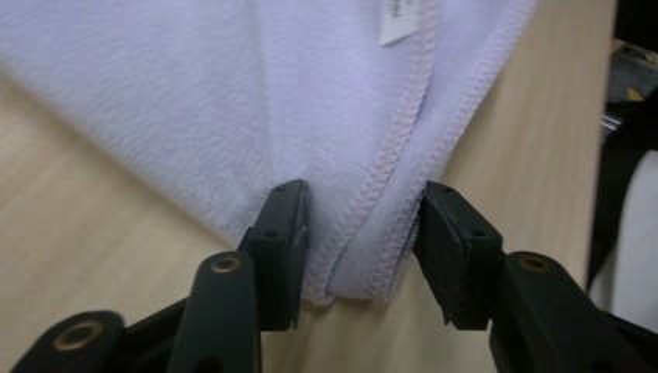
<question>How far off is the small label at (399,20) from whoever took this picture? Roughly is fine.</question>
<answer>12 cm</answer>
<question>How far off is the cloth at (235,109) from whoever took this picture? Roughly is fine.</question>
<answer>11 cm</answer>
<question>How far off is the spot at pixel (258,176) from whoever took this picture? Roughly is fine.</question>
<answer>10 cm</answer>
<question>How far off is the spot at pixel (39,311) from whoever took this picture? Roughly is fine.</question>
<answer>10 cm</answer>
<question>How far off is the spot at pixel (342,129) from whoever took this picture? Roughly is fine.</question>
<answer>10 cm</answer>
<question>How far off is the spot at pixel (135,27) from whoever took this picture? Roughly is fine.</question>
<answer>11 cm</answer>
